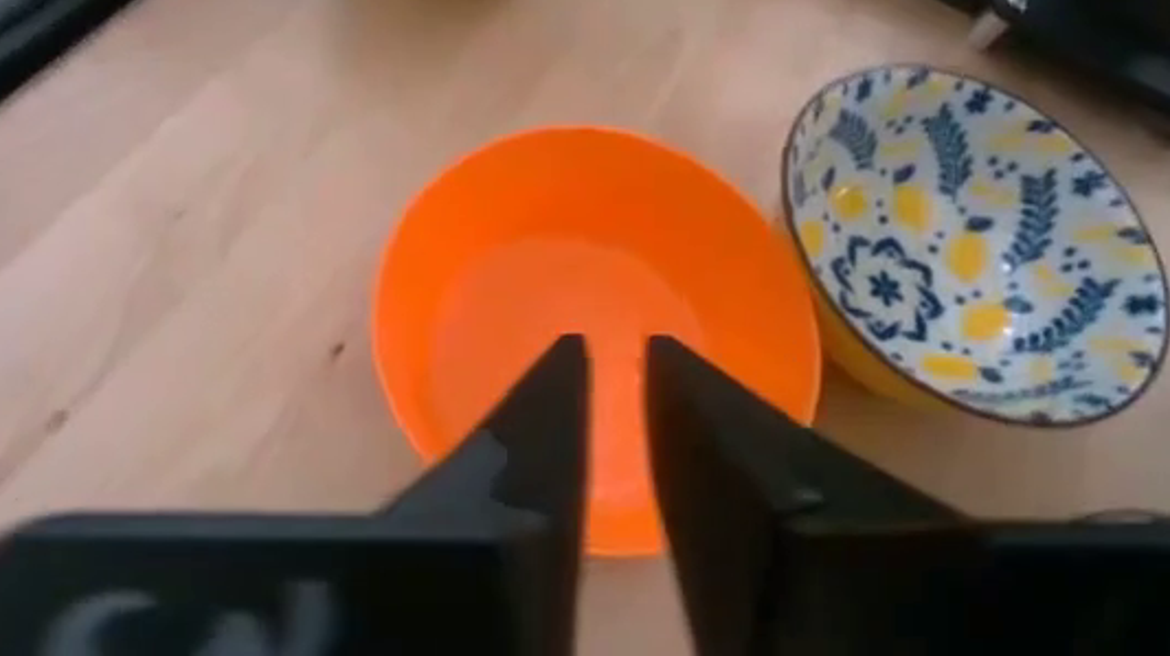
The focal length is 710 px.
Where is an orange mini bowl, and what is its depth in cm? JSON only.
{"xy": [578, 235], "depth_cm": 23.8}
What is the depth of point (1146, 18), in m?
0.30
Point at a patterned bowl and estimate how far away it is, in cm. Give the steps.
Position in the image: (977, 253)
Opposite edges: (941, 401), (1009, 97)
Span in the image = sqrt((1009 - 941)^2 + (401 - 97)^2) = 312 px
Real span ≈ 10.7 cm
Distance = focal length * real span / span in the image = 710 * 10.7 / 312 = 24.3 cm
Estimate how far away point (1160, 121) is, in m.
0.33
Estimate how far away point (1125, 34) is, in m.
0.31
